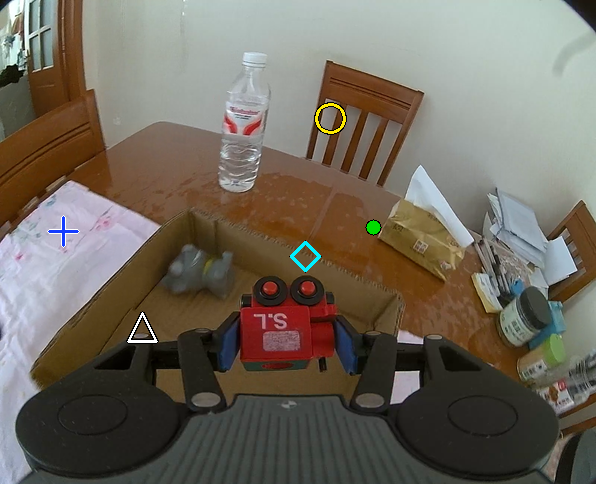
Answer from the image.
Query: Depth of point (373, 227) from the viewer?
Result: 430 millimeters.
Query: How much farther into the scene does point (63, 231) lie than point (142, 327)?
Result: 69 millimeters.
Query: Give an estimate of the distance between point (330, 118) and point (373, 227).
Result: 756 millimeters.
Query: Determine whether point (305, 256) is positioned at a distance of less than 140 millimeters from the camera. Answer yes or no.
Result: No.
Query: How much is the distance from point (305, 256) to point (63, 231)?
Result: 359 millimeters.
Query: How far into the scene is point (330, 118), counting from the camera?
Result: 998 millimeters.
